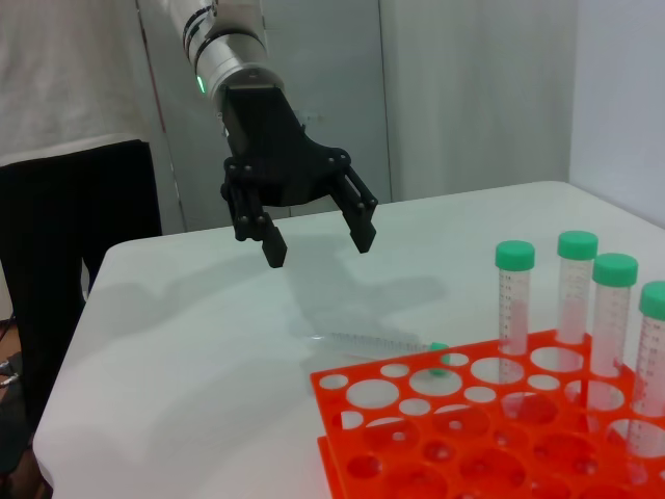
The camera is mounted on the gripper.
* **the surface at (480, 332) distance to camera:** 51.7 centimeters
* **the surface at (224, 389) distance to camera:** 47.1 centimeters
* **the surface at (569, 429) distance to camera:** 31.3 centimeters
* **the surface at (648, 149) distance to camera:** 70.1 centimeters
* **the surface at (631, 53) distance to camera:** 70.4 centimeters
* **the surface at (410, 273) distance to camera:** 63.6 centimeters
